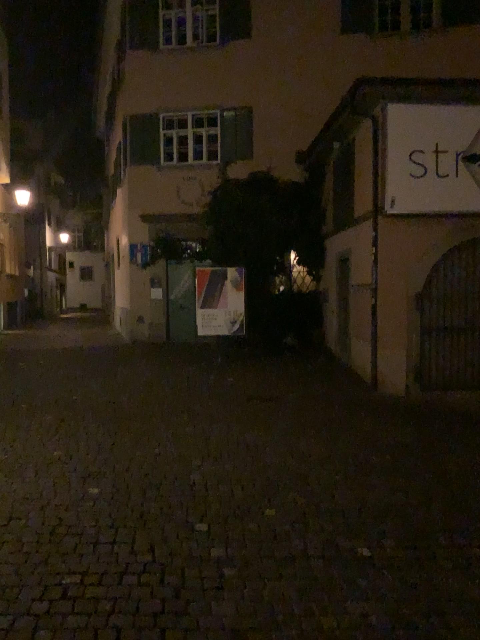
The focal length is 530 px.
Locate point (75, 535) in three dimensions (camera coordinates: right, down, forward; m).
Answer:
(-1.00, 1.35, 3.23)

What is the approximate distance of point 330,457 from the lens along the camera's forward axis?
4.96 m

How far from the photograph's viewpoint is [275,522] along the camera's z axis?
142 inches

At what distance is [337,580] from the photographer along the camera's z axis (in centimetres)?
295

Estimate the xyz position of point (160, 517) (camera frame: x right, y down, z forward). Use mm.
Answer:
(-530, 1372, 3566)

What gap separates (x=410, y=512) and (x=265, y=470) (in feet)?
4.08

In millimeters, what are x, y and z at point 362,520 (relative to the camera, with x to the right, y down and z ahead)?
(868, 1454, 3734)

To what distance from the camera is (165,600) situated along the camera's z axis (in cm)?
265

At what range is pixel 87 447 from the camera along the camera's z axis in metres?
4.84

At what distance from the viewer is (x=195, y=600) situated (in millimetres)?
2676

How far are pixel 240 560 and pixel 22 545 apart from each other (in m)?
1.27

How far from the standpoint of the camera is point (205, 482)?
13.9 feet

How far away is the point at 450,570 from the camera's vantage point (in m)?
3.15

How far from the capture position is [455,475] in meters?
4.62
